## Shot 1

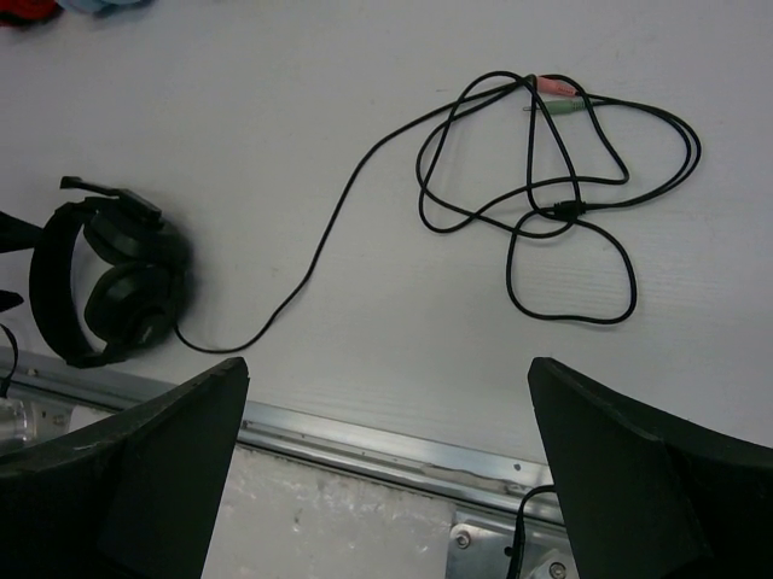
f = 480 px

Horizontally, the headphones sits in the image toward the left.
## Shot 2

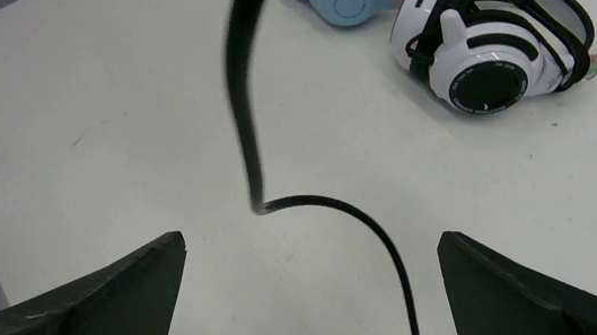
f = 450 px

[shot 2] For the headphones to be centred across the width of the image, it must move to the left.
